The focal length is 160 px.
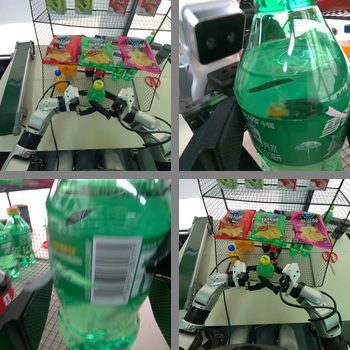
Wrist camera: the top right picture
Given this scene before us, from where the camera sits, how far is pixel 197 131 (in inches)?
2.53

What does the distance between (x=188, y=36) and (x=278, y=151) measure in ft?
0.306

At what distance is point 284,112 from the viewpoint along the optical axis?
0.064m

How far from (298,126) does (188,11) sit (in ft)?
0.311

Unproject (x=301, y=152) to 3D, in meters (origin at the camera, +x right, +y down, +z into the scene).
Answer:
(0.017, 0.030, 0.071)

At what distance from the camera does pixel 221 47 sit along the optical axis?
12.5 cm

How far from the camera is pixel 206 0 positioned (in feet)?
0.361

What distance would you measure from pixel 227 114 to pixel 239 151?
0.019m

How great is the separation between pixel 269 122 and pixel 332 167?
1.94 inches

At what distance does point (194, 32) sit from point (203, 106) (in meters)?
0.049

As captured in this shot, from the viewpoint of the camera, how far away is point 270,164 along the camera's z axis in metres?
0.086

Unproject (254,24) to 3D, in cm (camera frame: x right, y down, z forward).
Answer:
(-0.4, -2.8, 7.6)

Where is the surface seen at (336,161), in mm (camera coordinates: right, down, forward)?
(40, 42, 85)

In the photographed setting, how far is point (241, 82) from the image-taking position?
74mm

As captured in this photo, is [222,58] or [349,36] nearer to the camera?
[222,58]

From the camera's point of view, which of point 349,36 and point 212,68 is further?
point 349,36

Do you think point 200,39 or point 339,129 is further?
point 200,39

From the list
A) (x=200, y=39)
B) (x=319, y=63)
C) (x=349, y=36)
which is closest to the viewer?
(x=319, y=63)

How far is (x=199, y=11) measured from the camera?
10.6 cm

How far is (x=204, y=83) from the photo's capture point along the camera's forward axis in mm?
145

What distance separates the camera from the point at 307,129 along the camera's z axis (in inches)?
2.52

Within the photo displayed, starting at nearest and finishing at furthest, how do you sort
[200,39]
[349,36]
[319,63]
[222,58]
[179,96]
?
[319,63], [200,39], [222,58], [179,96], [349,36]

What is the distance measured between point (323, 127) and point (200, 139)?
0.048m
